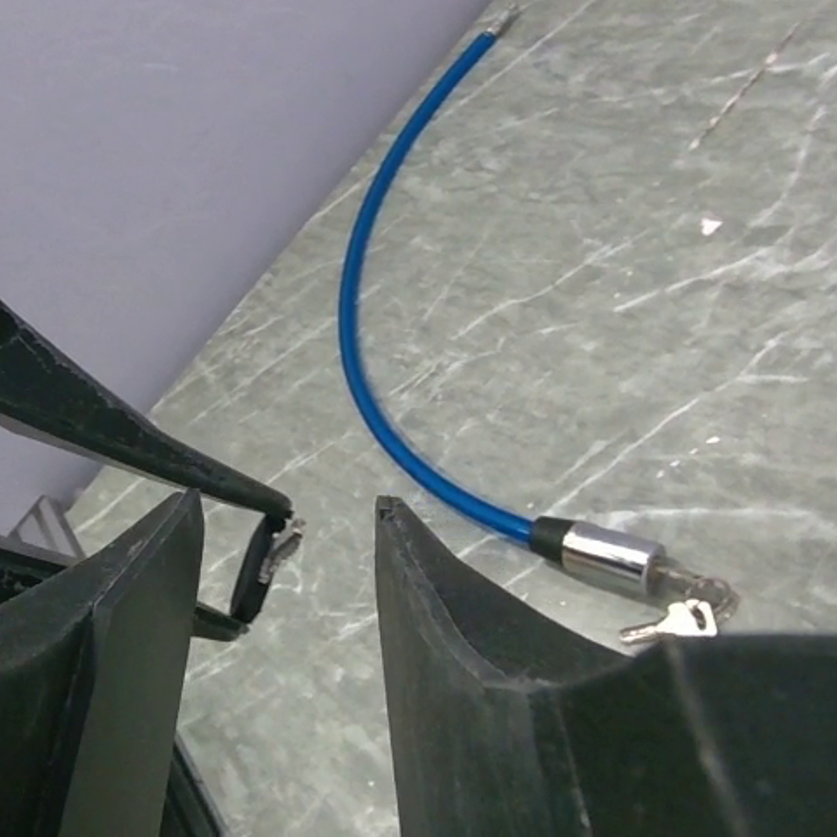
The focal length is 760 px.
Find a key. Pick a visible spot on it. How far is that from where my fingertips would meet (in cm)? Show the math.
Where the fingertips would meet: pixel (284, 510), depth ≈ 14.9 cm
Key: pixel (687, 619), depth ≈ 33.1 cm
Ahead = object depth − fingertip depth = 33.1 − 14.9 = 18.2 cm
Right of the fingertips ≈ 17.0 cm
Down from the fingertips ≈ 7.1 cm
Straight-line distance = √(ahead² + right² + down²) = √(18.2² + 17.0² + 7.1²) = 25.9 cm
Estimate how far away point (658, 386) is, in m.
0.40
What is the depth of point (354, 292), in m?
0.58
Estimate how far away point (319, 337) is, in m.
0.58
